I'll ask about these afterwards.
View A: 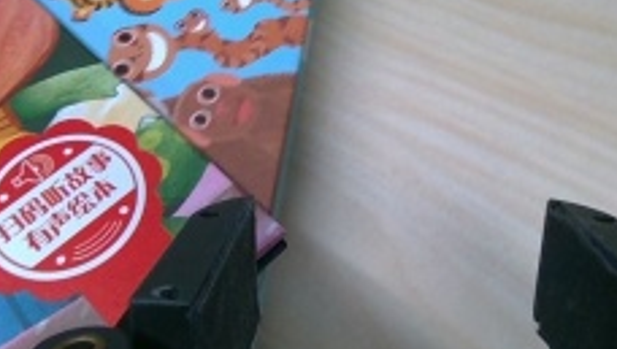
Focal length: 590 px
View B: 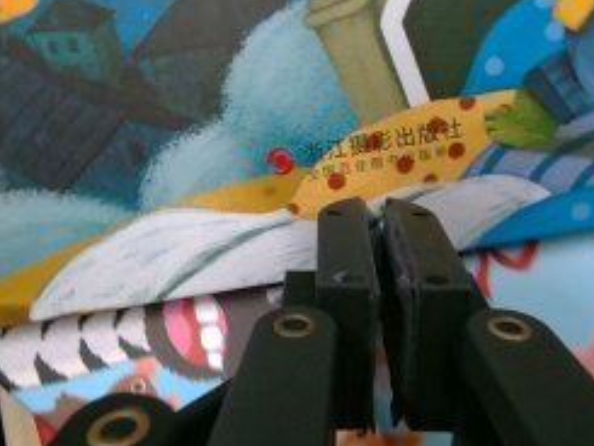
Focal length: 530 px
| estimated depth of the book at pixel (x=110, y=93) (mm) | 107 |
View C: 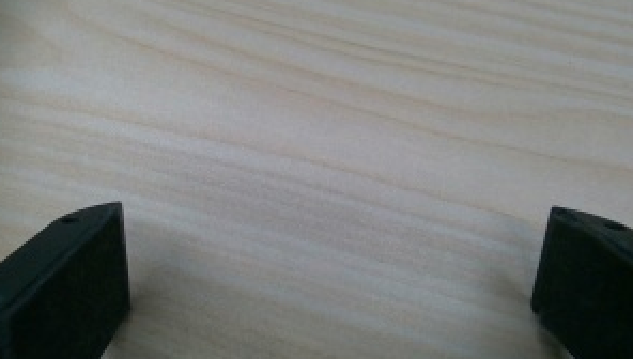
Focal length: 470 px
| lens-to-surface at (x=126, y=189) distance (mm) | 108 |
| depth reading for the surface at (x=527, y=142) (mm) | 123 |
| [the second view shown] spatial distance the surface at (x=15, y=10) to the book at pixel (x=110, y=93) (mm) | 24 |
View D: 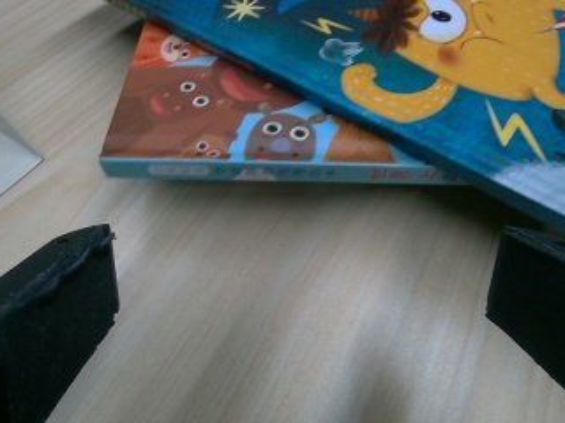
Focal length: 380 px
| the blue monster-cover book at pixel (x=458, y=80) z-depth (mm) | 144 |
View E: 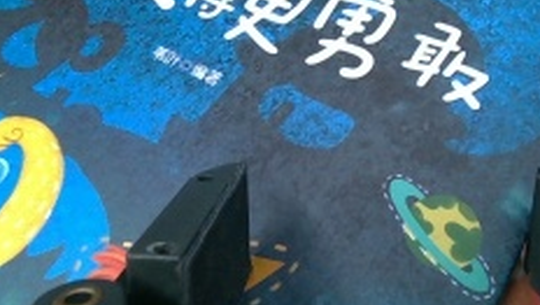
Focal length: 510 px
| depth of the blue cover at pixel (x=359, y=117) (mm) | 106 |
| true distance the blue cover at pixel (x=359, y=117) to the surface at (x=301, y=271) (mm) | 35 |
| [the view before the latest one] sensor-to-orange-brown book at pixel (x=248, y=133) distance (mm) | 132 |
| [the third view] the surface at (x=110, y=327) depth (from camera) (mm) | 81 |
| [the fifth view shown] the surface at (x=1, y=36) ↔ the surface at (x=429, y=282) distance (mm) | 131 |
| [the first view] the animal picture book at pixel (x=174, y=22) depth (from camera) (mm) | 144 |
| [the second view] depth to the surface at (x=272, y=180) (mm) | 110 |
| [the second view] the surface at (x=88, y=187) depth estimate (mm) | 109 |
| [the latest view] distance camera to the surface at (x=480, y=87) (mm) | 105 |
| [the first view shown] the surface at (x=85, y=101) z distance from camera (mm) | 130 |
